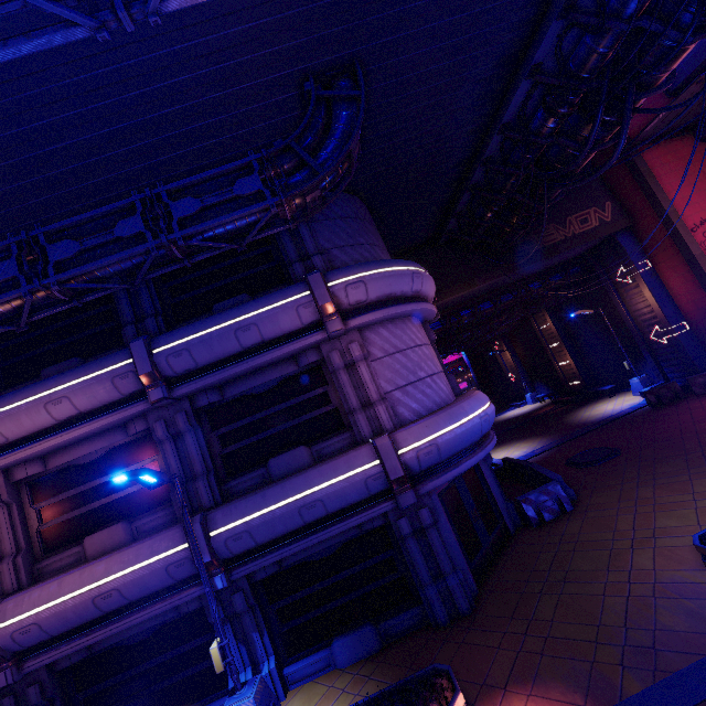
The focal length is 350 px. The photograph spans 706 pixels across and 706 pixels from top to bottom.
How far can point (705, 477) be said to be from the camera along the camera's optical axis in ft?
33.3

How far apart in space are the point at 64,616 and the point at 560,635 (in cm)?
1056

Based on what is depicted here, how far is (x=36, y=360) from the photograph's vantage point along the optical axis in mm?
10227

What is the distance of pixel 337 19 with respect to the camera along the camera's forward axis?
696 centimetres

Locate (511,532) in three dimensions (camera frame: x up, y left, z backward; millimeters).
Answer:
(-5808, -5129, -11438)

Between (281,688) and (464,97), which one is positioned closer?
(281,688)

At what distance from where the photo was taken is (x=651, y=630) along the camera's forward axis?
6234 mm

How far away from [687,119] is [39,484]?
30.7 metres

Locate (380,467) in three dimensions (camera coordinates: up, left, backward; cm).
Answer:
(-277, -65, -855)

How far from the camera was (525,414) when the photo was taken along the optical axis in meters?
30.8

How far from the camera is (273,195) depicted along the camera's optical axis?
7.47m

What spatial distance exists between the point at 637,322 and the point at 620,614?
19633 millimetres

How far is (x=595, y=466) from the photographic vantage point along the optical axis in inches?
554

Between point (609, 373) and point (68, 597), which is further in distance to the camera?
point (609, 373)

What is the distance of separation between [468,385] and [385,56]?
65.1 metres

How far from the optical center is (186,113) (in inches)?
297

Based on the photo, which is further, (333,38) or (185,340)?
(185,340)

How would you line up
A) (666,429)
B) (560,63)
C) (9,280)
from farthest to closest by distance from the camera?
(666,429) → (560,63) → (9,280)

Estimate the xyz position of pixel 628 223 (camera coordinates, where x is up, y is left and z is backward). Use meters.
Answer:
(7.18, -15.25, -19.56)

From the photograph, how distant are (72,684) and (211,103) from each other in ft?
46.1

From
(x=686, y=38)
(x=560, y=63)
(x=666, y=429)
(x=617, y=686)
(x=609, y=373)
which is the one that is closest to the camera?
(x=617, y=686)

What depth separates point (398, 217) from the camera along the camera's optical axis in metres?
15.6

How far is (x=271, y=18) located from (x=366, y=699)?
1239 cm
